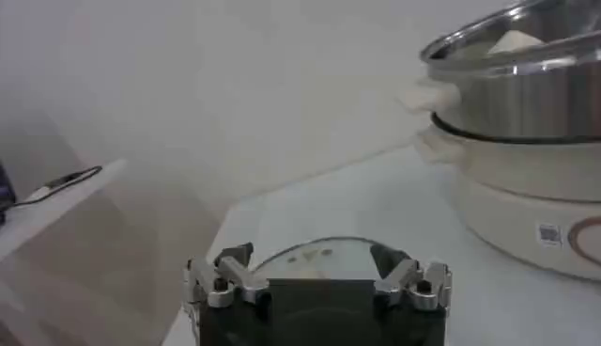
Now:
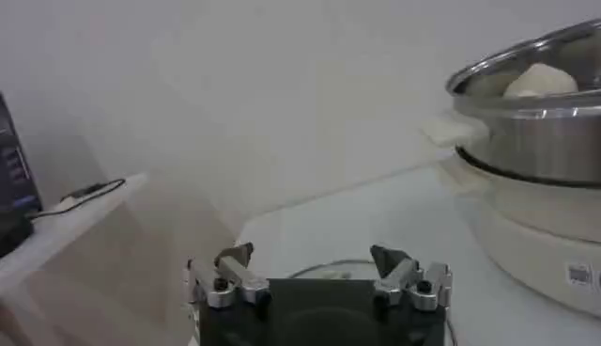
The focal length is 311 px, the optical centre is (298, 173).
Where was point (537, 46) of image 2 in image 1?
[511, 15]
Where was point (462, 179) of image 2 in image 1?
[438, 146]
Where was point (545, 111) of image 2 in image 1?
[515, 67]
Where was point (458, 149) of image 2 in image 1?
[433, 116]
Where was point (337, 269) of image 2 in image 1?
[319, 246]
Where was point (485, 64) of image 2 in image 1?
[460, 34]
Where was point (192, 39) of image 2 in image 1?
[165, 19]
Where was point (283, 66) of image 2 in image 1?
[261, 45]
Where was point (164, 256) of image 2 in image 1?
[149, 245]
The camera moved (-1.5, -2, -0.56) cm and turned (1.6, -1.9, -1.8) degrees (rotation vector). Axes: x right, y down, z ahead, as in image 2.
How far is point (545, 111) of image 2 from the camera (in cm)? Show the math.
Match in image 1: (515, 67)
Lens distortion: small
Without the rotation = (515, 67) rotated by (-1.6, 1.9, 1.8) degrees = (532, 81)
Parallax in y = 81 - 111 = -30 px
Pixels from centre = 81 - 173 = -92 px
Depth = (focal length * move down - pixels from centre * move ahead) / parallax = (311 * (-2) - (-92) * (-0.56)) / (-30) = (-622 - 51.52) / (-30) = -673.52 / (-30) = 22.5 cm
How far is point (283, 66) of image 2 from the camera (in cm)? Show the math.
Match in image 1: (261, 45)
Lens distortion: small
Without the rotation = (261, 45) rotated by (-1.6, 1.9, 1.8) degrees = (276, 55)
Parallax in y = 55 - 66 = -11 px
Pixels from centre = 55 - 173 = -118 px
Depth = (focal length * move down - pixels from centre * move ahead) / parallax = (311 * (-2) - (-118) * (-0.56)) / (-11) = (-622 - 66.08) / (-11) = -688.08 / (-11) = 62.6 cm
